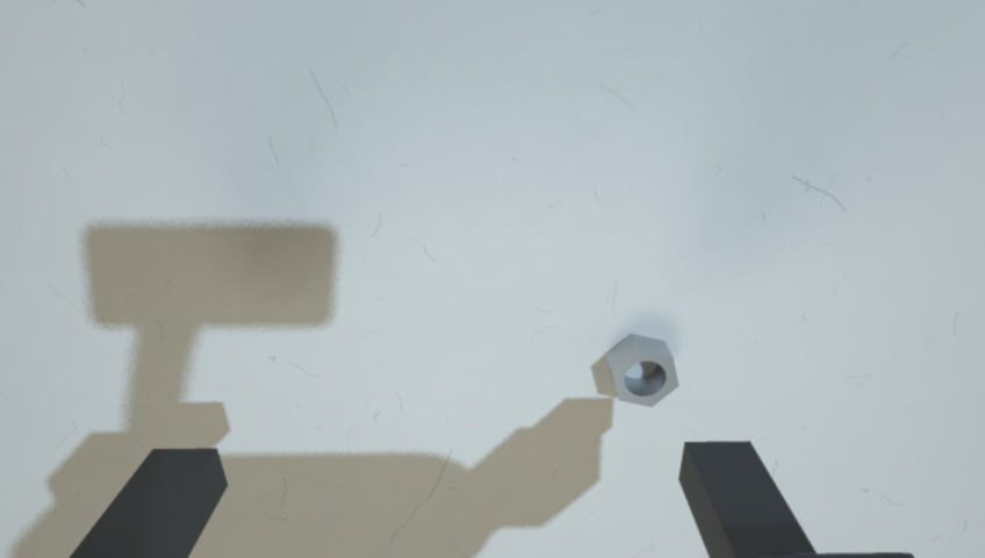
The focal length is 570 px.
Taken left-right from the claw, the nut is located five centimetres to the right.
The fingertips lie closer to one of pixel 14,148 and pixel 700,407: pixel 700,407.
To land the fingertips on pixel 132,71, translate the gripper seven centimetres to the left, seven centimetres up and five centimetres forward.
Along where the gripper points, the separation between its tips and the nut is four centimetres.
